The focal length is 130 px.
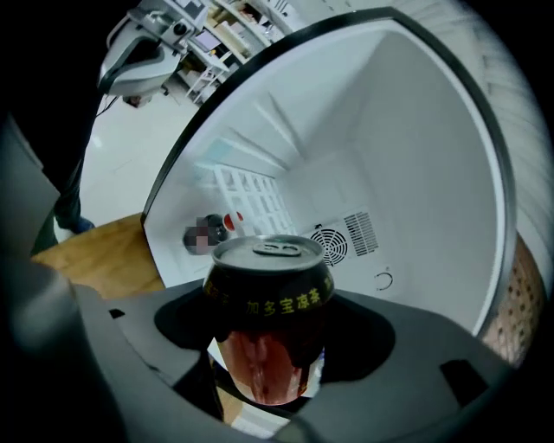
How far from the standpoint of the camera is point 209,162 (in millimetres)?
124

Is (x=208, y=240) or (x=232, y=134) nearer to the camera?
(x=232, y=134)

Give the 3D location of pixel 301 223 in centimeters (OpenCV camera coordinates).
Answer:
(5.7, 1.1, 29.1)

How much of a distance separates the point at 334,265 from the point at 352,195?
0.162 m

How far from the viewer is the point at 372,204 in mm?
234

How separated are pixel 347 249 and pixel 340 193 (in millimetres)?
126

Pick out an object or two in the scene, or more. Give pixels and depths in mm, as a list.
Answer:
- round fan grille (329, 245): 279 mm

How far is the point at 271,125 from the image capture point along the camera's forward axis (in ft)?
0.353

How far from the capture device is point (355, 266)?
0.267m

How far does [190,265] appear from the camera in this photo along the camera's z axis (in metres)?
0.252

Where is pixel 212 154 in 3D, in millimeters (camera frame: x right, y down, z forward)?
(-64, -65, 115)

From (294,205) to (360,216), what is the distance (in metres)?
0.146

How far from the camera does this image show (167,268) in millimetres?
211

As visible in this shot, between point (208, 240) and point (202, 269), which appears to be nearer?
point (208, 240)

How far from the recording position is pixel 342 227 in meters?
0.267

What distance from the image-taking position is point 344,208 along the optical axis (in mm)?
260

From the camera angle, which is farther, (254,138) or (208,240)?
(208,240)

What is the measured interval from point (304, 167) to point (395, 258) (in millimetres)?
292
